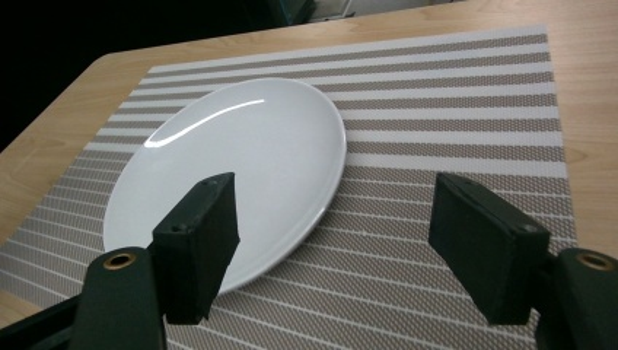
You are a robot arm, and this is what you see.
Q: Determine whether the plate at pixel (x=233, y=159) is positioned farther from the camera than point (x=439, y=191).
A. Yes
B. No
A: A
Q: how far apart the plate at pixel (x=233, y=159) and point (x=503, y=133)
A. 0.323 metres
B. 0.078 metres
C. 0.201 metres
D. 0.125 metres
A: C
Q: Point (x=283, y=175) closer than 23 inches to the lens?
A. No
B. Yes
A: B
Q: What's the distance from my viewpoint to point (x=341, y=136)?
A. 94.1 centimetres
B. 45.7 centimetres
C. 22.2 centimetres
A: C
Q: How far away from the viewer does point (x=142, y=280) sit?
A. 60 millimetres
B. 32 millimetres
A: A
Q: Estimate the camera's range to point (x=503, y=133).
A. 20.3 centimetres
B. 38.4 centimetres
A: A
